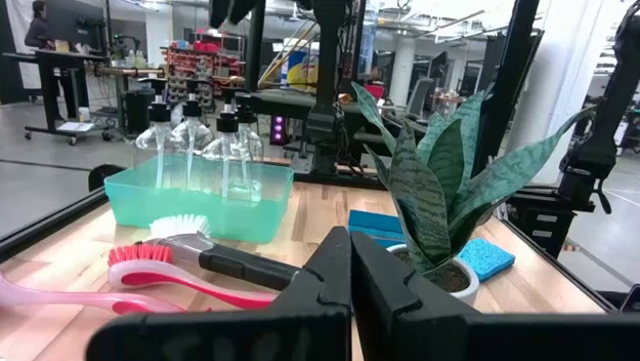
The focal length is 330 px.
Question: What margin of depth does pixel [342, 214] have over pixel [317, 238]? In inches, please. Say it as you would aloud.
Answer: four inches

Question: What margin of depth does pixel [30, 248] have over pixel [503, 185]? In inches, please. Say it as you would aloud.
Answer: five inches

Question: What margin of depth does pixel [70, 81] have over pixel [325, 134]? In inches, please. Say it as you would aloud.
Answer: one hundred fifteen inches

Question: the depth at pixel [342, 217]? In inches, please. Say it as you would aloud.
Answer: twenty-four inches

